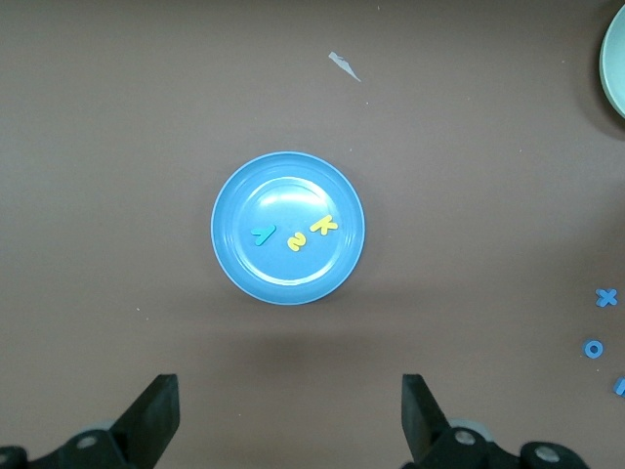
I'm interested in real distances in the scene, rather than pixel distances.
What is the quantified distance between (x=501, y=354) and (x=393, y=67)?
41.8 centimetres

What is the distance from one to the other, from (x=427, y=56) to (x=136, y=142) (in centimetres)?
40.3

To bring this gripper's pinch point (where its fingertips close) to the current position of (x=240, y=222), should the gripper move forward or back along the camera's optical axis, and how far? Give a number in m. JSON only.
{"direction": "forward", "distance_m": 0.334}

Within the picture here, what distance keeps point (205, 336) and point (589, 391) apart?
541mm

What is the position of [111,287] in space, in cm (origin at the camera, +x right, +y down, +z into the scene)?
(-27.6, 6.6, 51.0)

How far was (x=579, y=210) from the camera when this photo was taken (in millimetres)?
513

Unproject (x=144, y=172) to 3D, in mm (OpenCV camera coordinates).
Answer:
(-229, -88, 502)

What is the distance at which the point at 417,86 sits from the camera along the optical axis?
50.2 centimetres

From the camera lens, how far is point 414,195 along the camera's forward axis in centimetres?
50.9

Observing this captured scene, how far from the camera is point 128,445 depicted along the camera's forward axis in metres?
0.11

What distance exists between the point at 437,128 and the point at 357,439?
0.44 metres

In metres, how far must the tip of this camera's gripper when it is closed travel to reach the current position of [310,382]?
0.38

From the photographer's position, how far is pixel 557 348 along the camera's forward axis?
1.716ft

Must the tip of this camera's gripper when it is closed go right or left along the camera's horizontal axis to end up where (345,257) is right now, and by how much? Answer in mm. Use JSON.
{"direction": "right", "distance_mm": 49}

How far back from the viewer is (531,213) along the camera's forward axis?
51.3 centimetres

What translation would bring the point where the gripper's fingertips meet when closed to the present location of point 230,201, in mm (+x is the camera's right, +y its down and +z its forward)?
(-99, -110, 327)

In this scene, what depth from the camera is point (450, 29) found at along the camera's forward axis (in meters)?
0.50

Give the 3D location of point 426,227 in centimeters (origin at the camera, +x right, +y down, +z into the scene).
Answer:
(15.0, -1.6, 51.2)

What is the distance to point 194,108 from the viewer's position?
0.50 m

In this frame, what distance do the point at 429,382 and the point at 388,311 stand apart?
0.382 feet

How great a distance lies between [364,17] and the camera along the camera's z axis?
49.7 centimetres

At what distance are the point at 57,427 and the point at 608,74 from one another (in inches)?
34.46
